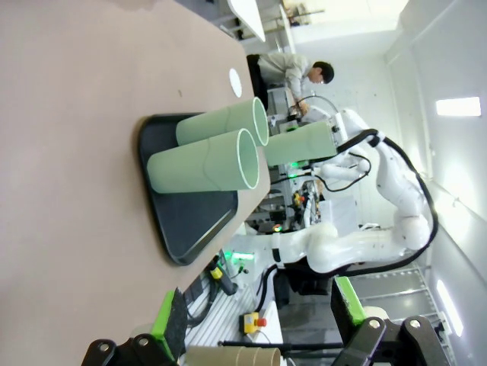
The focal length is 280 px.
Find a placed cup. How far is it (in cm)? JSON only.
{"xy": [247, 114], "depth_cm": 43.6}
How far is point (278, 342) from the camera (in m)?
1.196
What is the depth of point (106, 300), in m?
0.301
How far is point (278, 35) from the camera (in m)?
3.583
